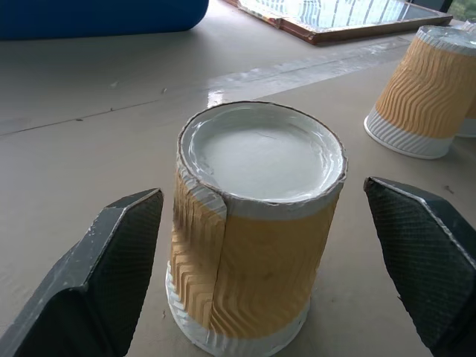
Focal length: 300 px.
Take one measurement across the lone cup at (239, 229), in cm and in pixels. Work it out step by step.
Real span ~ 5.1 cm
Opposite edges: (173, 223), (326, 237)
Apparent span = sqrt((326 - 173)**2 + (237 - 223)**2) = 154 px
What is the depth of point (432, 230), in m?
0.07
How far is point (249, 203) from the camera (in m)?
0.08
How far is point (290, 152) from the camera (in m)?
0.10
